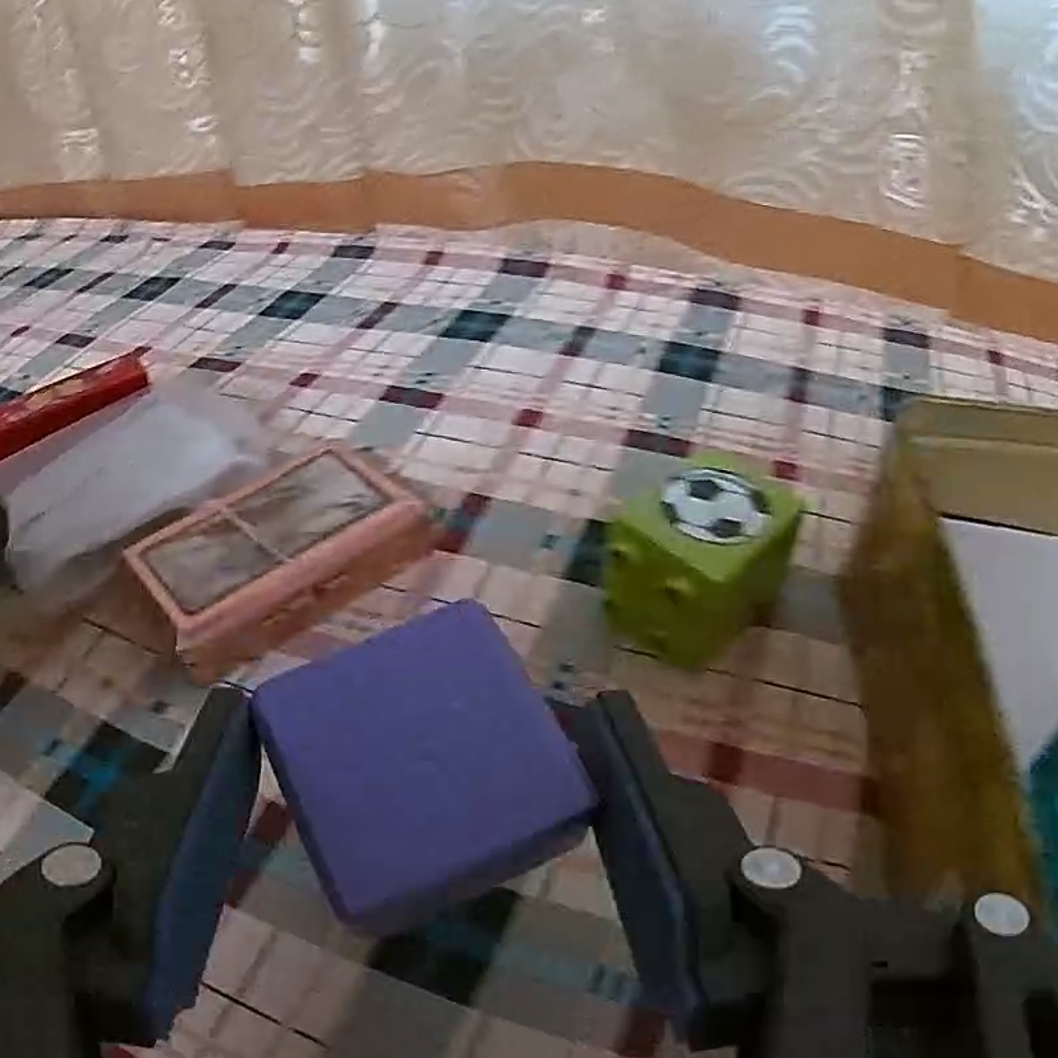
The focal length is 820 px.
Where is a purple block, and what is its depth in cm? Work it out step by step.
Pixel: (431, 779)
Edge pixels: (298, 822), (549, 711)
Apparent size = sqrt((549 - 298)**2 + (822 - 711)**2) = 274 px
Physical size ~ 3.7 cm
Distance from the camera = focal length * physical size / apparent size = 820 * 3.7 / 274 = 11.1 cm
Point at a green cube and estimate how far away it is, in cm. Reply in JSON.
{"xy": [695, 558], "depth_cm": 16.6}
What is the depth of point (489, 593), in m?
0.205
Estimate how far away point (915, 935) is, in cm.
6.4
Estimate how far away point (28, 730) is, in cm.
17.9
